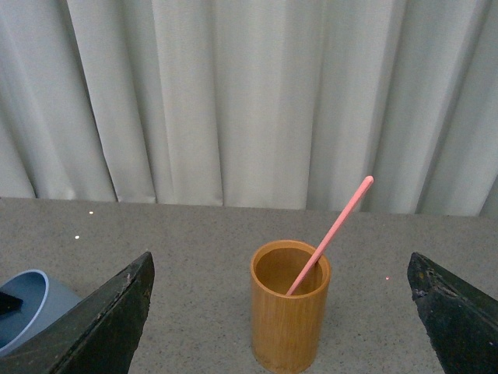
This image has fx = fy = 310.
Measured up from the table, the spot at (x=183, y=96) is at 23cm.
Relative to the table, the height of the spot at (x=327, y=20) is 34cm.
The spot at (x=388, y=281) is 0cm above the table.
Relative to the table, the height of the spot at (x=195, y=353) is 0cm.
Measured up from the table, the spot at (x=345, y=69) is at 27cm.
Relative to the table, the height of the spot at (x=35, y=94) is 22cm.
